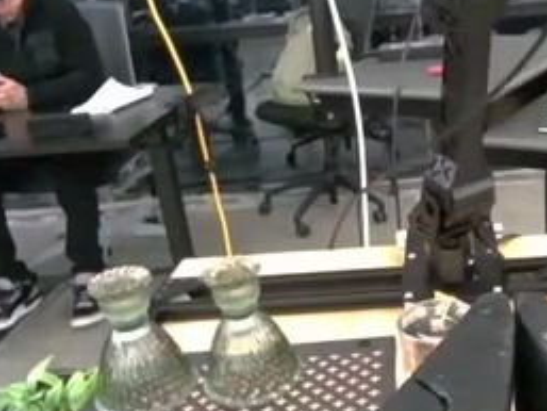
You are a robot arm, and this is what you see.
[request] Estimate depth: pixel (x=309, y=160).
[reply] About 3.5 m from the camera.
[request] How far does the camera sit from pixel (x=239, y=211)?
[reply] Close to 3.3 m.
[request] I'd like the distance from the camera to pixel (x=228, y=67).
[reply] About 3.5 m.
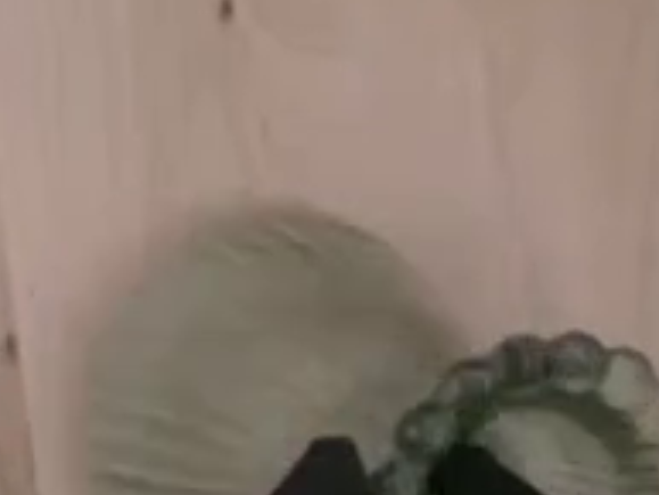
[request] Estimate depth: pixel (x=141, y=370).
[reply] About 0.2 m from the camera.
[request] How far does the camera sit from pixel (x=322, y=87)?
[reply] Close to 0.2 m.
[request] I'd like the distance from the camera to pixel (x=240, y=117).
[reply] About 0.2 m.
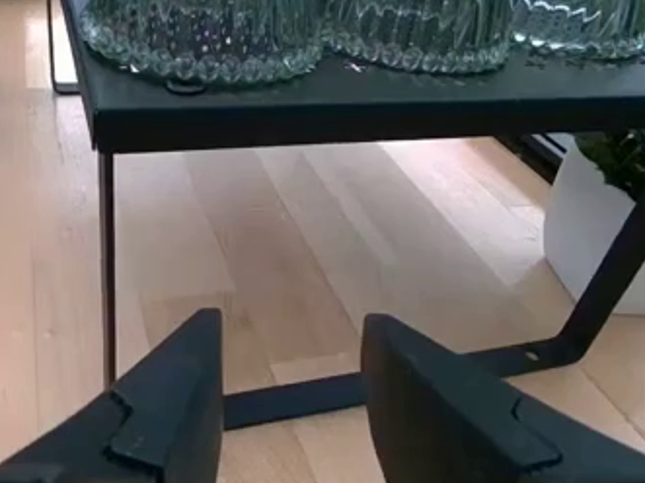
[request] Estimate depth: pixel (x=591, y=74).
[reply] About 0.2 m from the camera.
[request] How far does the camera sit from pixel (x=476, y=207)?
[reply] Close to 0.4 m.
[request] I'd like the distance from the camera to pixel (x=453, y=14).
[reply] About 0.2 m.
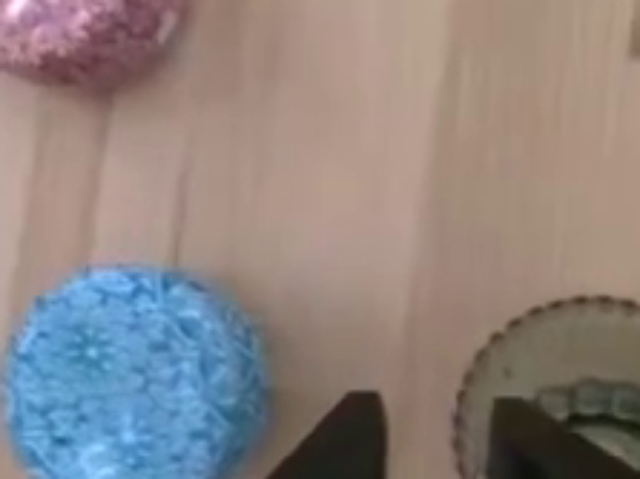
[request] Estimate depth: pixel (x=61, y=299).
[reply] About 0.2 m from the camera.
[request] How far does the camera sit from pixel (x=523, y=305)?
[reply] Close to 0.2 m.
[request] I'd like the distance from the camera to pixel (x=64, y=170).
[reply] About 0.3 m.
